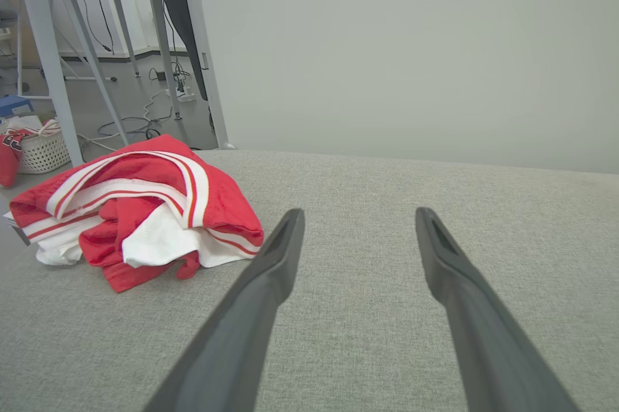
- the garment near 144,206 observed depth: 23.3cm
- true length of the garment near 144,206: 19.0cm
